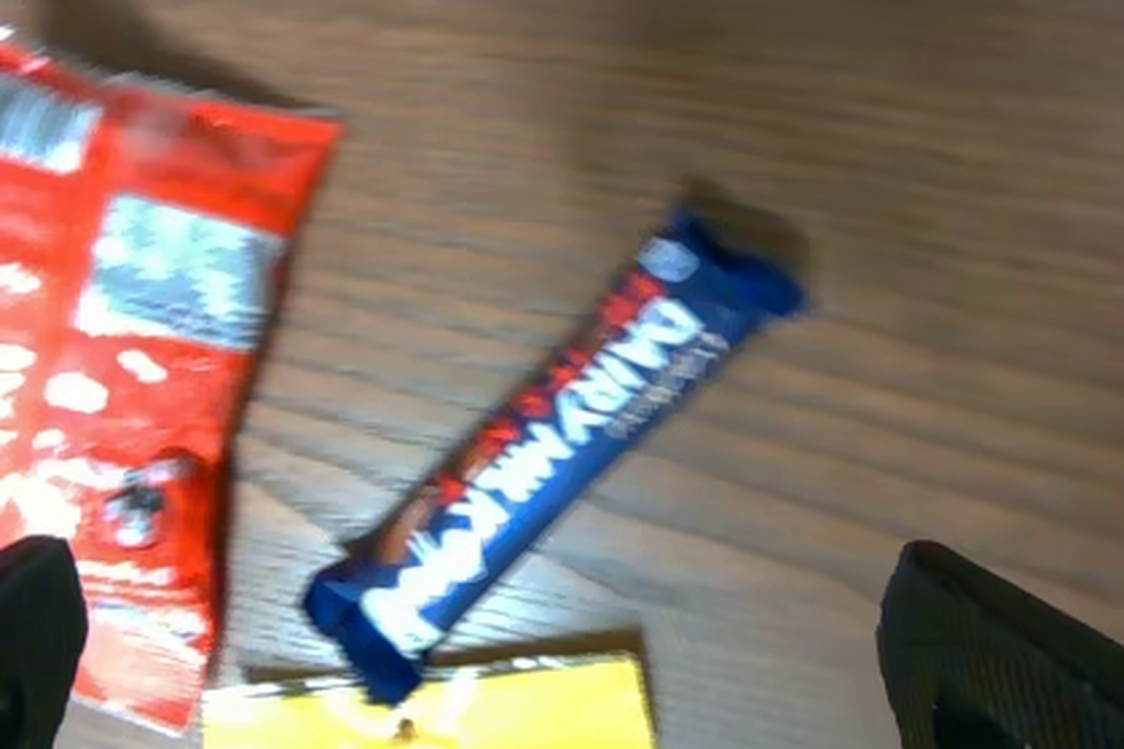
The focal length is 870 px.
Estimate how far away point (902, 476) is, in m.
0.21
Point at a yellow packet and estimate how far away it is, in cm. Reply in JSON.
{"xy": [535, 707], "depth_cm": 22.3}
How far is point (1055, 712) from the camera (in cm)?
6.7
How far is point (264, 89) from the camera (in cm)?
24.4
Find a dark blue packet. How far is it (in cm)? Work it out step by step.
Position in the image: (696, 293)
Opposite edges: (344, 646), (744, 253)
Size in the image = √((744 − 344)² + (646 − 253)²) = 561 px
True size ≈ 14.0 cm
Distance = focal length × true size / size in the image = 870 × 14.0 / 561 = 21.7 cm
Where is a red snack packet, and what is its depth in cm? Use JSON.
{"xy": [95, 197], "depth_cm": 21.0}
